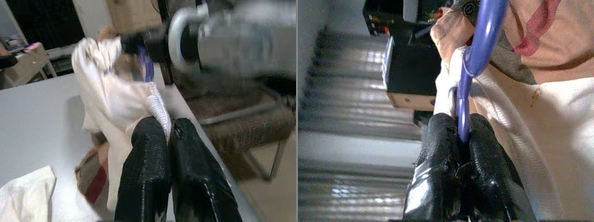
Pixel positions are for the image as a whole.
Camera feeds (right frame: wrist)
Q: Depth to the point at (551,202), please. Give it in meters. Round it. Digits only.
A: 0.08
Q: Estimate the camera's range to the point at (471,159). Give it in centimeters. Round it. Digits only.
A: 7
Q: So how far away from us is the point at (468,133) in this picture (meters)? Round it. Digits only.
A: 0.07
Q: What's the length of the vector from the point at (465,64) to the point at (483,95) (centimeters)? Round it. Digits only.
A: 5
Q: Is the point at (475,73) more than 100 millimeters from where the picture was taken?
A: No
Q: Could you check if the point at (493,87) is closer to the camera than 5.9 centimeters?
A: No
